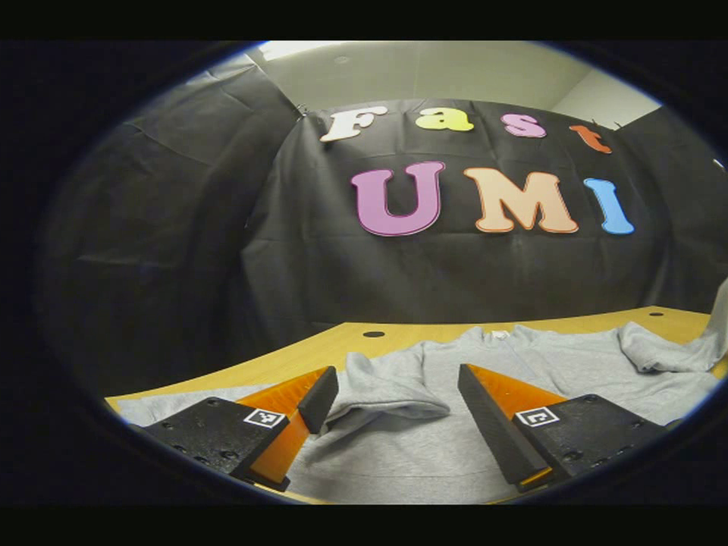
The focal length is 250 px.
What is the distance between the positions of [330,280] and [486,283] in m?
0.52

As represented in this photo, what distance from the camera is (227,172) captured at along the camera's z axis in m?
0.67

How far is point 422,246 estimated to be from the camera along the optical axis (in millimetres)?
772

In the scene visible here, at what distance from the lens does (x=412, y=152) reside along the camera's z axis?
2.644ft

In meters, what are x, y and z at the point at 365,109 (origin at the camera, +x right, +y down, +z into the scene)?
(-0.033, -0.855, 0.882)

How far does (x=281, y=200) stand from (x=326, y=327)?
55.6cm

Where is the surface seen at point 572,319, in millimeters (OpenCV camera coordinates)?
(612, 156, 508)

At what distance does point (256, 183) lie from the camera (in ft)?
2.69

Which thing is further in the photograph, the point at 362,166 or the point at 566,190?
the point at 362,166

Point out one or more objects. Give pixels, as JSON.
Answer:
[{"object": "sweatshirt", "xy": [560, 360]}, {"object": "tabletop", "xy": [318, 353]}]

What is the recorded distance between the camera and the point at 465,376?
0.418 feet

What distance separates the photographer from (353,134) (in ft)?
2.85

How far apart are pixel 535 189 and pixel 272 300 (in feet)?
3.31

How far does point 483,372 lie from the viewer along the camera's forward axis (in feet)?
0.39

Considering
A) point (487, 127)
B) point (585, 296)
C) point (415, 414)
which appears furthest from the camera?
point (487, 127)

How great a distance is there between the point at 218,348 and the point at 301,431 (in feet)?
2.57

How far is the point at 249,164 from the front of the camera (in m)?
0.76

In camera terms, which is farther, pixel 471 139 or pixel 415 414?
pixel 471 139
